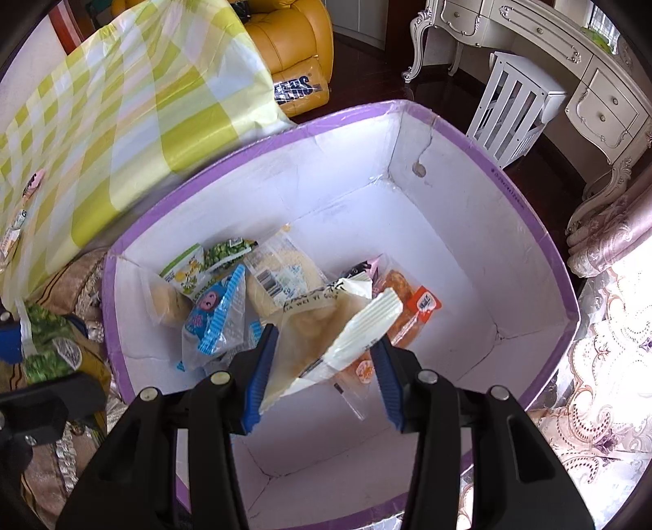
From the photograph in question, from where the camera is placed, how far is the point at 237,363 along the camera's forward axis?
0.292 feet

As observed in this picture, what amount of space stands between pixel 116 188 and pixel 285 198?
161 millimetres

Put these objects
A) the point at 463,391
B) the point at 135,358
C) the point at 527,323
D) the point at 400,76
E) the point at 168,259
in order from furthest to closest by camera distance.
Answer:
the point at 400,76
the point at 168,259
the point at 527,323
the point at 135,358
the point at 463,391

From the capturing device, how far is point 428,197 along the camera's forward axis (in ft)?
0.815

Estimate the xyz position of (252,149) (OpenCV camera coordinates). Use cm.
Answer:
(-5.6, -9.1, 17.2)

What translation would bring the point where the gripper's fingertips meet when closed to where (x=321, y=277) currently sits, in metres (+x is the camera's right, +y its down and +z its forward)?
(-0.004, -0.029, 0.086)

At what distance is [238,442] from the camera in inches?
7.62

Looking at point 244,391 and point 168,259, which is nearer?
point 244,391

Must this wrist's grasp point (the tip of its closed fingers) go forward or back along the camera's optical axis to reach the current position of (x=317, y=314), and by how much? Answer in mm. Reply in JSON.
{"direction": "back", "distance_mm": 20}

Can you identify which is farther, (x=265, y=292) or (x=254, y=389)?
(x=265, y=292)

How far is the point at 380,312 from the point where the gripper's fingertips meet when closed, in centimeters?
5.1

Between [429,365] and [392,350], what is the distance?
0.157 meters

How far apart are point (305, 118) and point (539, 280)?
110.0 centimetres

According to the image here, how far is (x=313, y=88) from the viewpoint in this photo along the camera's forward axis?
807 millimetres

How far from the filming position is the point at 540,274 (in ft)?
0.483

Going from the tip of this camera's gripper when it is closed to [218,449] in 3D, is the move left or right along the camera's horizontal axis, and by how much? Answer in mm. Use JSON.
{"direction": "left", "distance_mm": 29}

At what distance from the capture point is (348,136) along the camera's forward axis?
20.0cm

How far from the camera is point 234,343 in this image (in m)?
0.178

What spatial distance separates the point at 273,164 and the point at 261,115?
45 mm

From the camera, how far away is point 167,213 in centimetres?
16.9

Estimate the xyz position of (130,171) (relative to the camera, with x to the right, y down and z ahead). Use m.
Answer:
(-0.155, -0.077, 0.144)

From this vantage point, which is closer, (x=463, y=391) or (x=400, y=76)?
(x=463, y=391)

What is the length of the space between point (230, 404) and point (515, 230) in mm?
222

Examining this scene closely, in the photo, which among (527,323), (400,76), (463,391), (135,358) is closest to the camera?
(463,391)

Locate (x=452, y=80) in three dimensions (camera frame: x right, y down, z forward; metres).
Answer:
(0.838, -1.238, 1.152)

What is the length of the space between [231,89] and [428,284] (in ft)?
0.874

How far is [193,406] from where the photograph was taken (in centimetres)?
6.1
